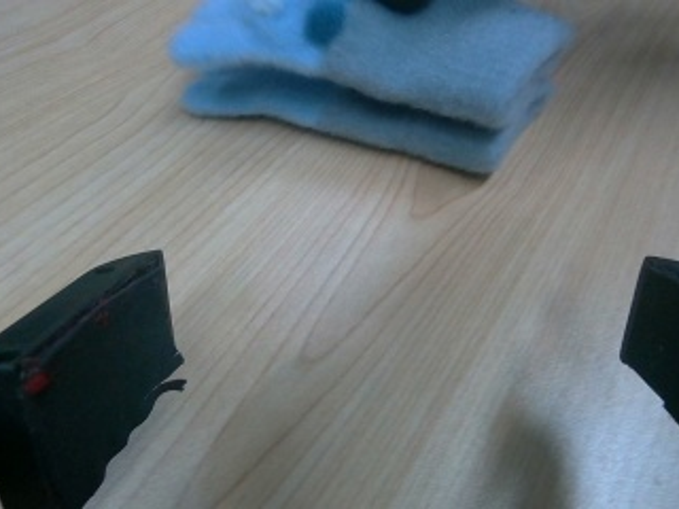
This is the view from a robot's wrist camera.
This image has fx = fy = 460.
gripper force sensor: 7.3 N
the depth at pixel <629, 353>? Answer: Approximately 3.4 inches.
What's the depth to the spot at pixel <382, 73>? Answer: Approximately 6.1 inches.
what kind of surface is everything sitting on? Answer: a light wood-grain tabletop
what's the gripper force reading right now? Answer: 7.3 N
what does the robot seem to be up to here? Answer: probably reaching for a folded cloth item
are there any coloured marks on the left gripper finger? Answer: yes, the dark left finger has small red marks on it.
